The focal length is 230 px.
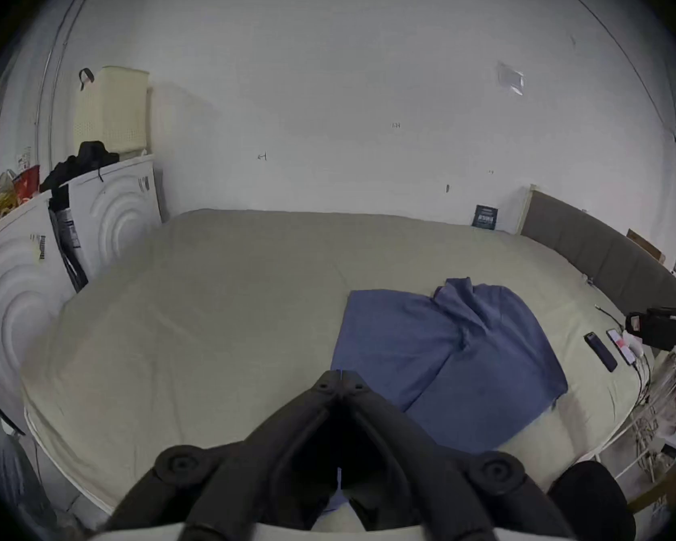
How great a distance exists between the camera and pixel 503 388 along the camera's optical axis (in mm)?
295

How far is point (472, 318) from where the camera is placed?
40.9cm

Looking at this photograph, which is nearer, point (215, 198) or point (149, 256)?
point (149, 256)

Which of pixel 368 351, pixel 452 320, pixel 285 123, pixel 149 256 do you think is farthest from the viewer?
pixel 285 123

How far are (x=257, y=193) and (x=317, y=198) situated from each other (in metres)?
0.32

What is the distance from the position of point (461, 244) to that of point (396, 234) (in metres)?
0.28

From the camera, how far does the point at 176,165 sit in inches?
38.39

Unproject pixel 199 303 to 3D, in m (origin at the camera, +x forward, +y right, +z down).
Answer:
(0.433, -0.300, 0.069)

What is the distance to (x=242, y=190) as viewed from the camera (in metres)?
1.08

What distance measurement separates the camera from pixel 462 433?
0.775 ft

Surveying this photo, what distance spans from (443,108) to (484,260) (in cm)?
79.8

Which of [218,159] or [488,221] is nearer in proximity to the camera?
[218,159]

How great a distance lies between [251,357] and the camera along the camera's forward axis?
33.8 centimetres

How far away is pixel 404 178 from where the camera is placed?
1.08 meters

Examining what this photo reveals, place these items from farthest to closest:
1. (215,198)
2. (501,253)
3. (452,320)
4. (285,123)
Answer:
(215,198) > (285,123) > (501,253) > (452,320)

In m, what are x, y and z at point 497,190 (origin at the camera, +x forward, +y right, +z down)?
(1.098, 0.946, -0.488)

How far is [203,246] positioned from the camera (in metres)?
0.67

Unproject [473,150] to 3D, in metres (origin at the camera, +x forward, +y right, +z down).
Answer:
(0.992, 0.729, -0.658)

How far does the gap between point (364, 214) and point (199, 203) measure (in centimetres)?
91.0

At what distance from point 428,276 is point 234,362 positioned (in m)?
0.51

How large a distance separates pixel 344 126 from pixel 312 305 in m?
0.90

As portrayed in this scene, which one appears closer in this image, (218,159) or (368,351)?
(368,351)

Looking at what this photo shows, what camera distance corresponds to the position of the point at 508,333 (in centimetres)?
39.0
